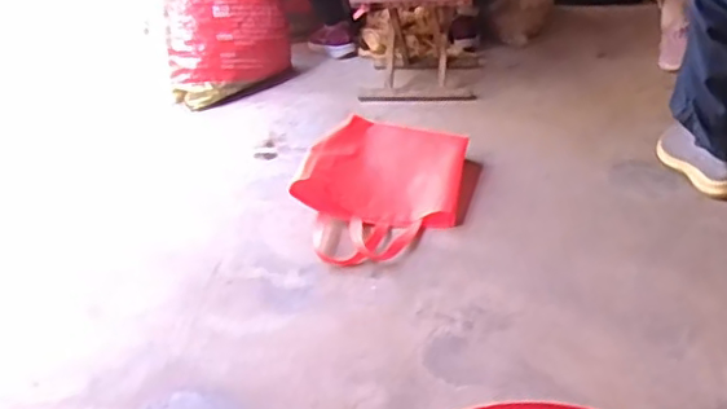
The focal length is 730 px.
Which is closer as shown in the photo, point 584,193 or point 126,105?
point 584,193

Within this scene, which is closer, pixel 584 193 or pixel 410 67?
pixel 584 193

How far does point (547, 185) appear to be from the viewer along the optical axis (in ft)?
4.929

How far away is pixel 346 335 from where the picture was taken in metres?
1.210

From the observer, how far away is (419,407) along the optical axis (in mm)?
1041

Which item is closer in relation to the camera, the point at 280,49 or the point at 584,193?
the point at 584,193

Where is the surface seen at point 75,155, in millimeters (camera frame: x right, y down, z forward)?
(-706, -119, 1803)

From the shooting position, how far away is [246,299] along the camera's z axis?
4.314 feet

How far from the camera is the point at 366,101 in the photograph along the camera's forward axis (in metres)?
1.978

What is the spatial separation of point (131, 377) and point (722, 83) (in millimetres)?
1133

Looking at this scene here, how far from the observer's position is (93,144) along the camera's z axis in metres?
1.868

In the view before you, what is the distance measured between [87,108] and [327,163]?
2.382 feet

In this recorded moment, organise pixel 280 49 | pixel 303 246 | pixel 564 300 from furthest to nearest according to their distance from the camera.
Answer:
pixel 280 49 > pixel 303 246 > pixel 564 300

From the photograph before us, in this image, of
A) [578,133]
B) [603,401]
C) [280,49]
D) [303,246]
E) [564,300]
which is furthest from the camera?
[280,49]

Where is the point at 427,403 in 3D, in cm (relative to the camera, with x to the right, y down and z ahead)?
(9.1, 28.2, 104.4)

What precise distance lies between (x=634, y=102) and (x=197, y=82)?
1.167 metres

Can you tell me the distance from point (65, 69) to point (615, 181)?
134.3 centimetres

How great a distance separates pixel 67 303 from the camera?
1.346 metres

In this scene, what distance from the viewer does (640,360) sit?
3.552ft

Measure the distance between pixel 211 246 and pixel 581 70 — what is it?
1.167 metres

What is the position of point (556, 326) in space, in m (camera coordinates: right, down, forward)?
(0.306, 0.193, 1.162)

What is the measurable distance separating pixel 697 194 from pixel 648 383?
53.4 cm

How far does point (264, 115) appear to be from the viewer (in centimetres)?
196.5
